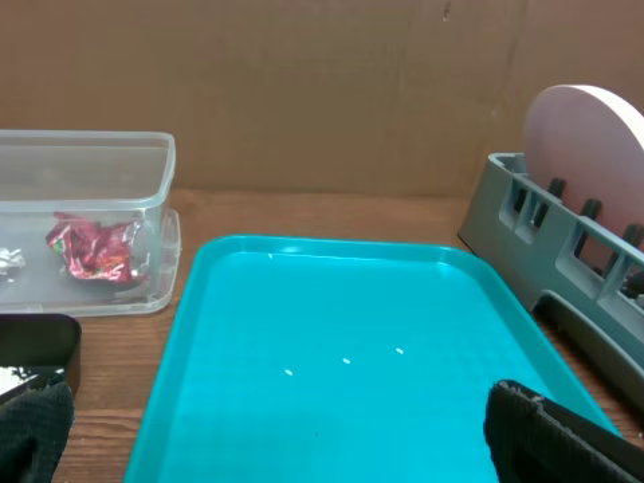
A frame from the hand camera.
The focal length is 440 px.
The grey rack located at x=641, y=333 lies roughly 13.1 inches from the fingertips.
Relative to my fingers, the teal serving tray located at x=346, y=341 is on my right.
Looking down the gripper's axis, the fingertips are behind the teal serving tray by 8.3 inches.
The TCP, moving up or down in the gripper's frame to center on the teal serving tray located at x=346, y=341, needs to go 6.1 inches down.
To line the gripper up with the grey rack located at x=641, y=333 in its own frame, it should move 10.1 inches right and 4.7 inches down.
